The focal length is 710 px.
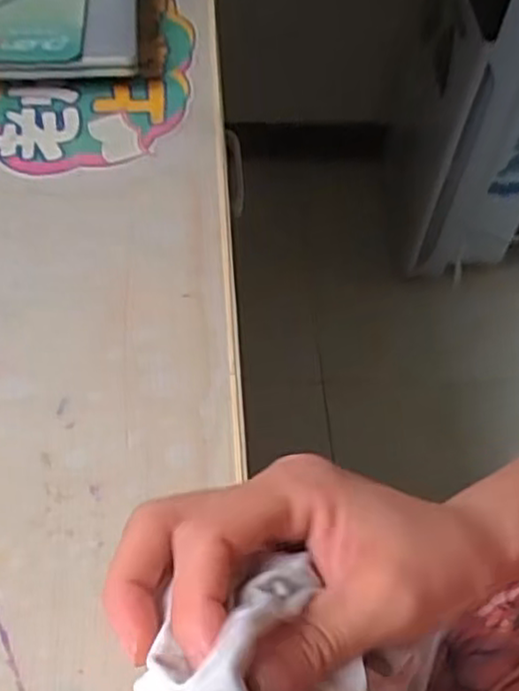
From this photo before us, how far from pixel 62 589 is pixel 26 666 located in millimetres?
35

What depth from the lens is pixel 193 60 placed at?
52.6cm

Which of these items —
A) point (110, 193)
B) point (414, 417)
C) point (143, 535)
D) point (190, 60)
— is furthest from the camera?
point (414, 417)

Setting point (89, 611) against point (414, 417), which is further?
point (414, 417)

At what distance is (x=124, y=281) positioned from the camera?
1.285 feet

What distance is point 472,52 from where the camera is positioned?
1.16 m

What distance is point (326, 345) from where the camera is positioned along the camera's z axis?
1360mm

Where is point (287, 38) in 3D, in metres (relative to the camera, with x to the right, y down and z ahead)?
(0.045, -0.595, 1.683)

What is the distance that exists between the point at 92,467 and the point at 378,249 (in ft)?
3.71

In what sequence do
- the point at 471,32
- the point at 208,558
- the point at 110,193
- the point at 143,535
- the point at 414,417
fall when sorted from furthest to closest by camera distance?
the point at 414,417 → the point at 471,32 → the point at 110,193 → the point at 143,535 → the point at 208,558

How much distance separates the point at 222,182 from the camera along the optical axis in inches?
17.94

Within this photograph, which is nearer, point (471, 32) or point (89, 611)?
point (89, 611)

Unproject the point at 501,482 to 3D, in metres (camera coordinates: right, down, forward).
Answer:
(0.091, 0.055, 0.273)

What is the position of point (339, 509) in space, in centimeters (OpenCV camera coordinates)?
(2.4, 5.2, 21.5)

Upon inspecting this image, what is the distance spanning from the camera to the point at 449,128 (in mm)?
1272

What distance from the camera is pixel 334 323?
53.85 inches

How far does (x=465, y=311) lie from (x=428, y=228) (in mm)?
179

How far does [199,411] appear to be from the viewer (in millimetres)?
343

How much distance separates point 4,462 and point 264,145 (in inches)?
48.17

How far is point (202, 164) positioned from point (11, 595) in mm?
287

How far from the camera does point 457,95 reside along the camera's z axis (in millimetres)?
1225

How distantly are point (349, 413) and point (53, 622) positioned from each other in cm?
111.4

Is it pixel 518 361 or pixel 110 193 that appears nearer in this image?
pixel 110 193
